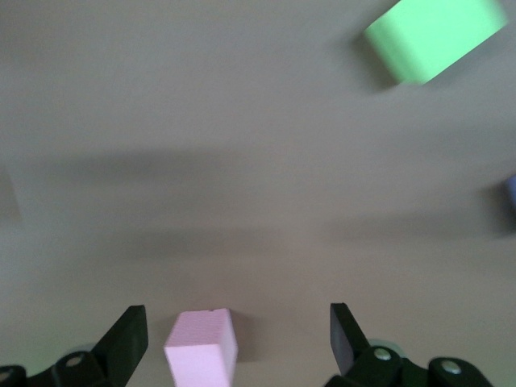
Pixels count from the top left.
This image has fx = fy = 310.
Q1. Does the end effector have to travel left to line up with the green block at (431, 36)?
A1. no

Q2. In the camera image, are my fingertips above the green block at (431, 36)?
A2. no

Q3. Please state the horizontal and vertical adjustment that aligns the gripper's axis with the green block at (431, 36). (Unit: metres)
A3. right by 0.136, up by 0.166

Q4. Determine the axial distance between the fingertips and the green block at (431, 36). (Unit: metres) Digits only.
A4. 0.078

